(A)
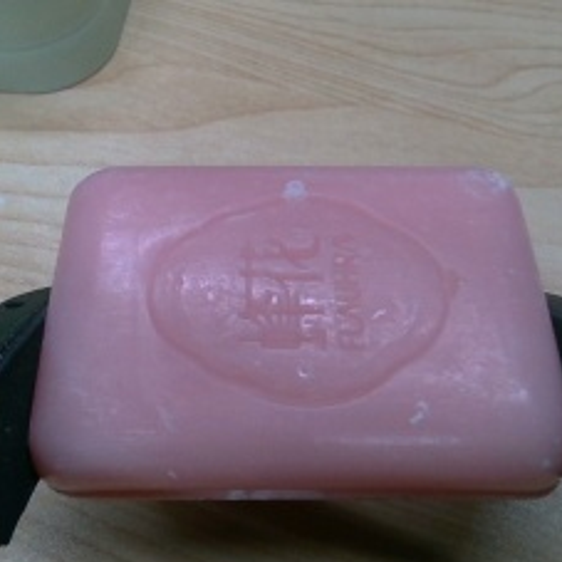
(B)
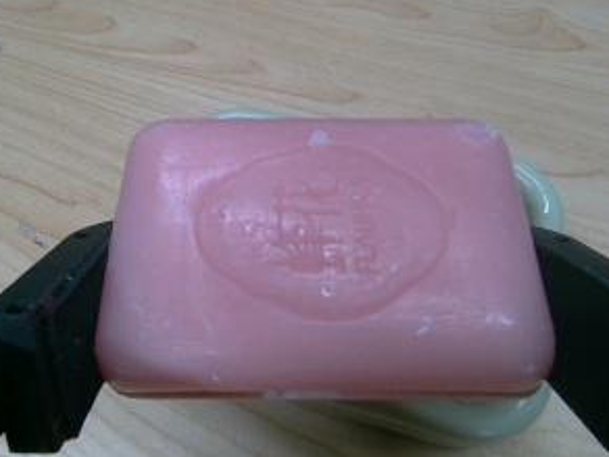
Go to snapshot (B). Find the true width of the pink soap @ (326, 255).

4.8 cm, roughly.

